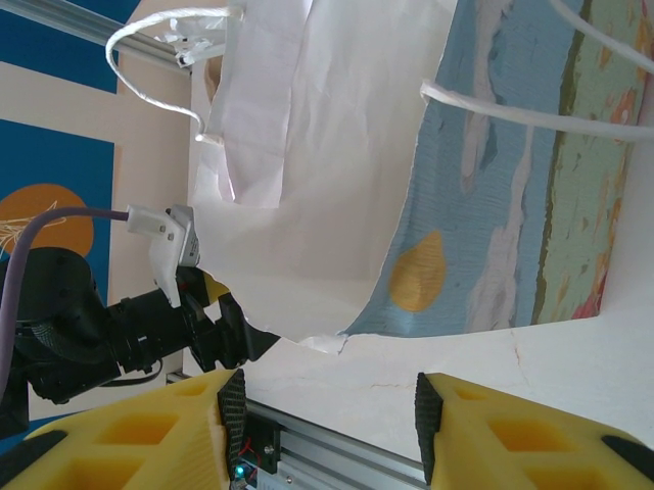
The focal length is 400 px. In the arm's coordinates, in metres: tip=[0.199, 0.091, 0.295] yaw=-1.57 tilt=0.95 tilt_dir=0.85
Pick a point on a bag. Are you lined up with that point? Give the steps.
Bag: at (306, 153)
Where the gripper would land, going straight down: (615, 320)
Error right in the image ~ -0.114 m
Error up in the image ~ 0.105 m
Image right, in the arm's axes = (cos(yaw), sin(yaw)) = (cos(-1.57), sin(-1.57)) = (0.001, -1.000)
Image up, in the arm's axes = (-sin(yaw), cos(yaw)) = (1.000, 0.001)
Move = error right * image right + error up * image up = -0.114 * (0.001, -1.000) + 0.105 * (1.000, 0.001) = (0.105, 0.114) m
Target = tip + move = (0.199, 0.091) + (0.105, 0.114) = (0.304, 0.205) m
Distance to move = sqrt(0.105**2 + 0.114**2) = 0.155 m
Lined up (within 0.02 m)? 0.155 >= 0.02, so no
